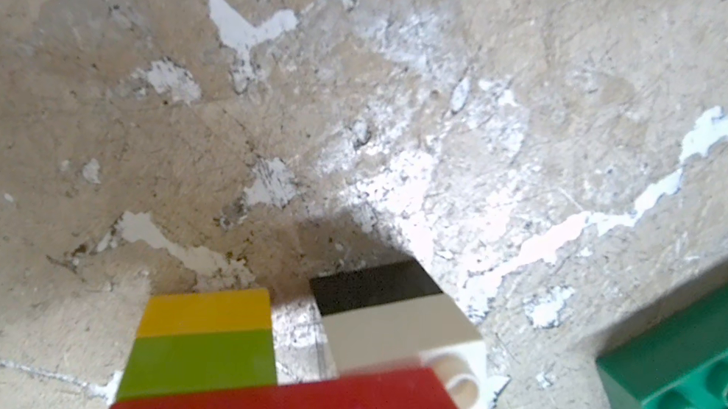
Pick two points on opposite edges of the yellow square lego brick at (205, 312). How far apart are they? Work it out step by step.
Real size ≈ 3.1 cm
Opposite edges: (143, 316), (269, 309)
Apparent size = √((269 - 143)² + (316 - 309)²) = 126 px
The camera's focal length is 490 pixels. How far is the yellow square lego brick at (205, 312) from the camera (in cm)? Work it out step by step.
Distance from the camera = focal length · real size / apparent size = 490 · 3.1 / 126 = 12.1 cm
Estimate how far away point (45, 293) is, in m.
0.129
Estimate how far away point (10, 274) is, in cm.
12.6
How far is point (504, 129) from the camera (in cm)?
13.4
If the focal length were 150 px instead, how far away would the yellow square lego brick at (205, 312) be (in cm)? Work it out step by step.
Distance from the camera = focal length · real size / apparent size = 150 · 3.1 / 126 = 3.7 cm
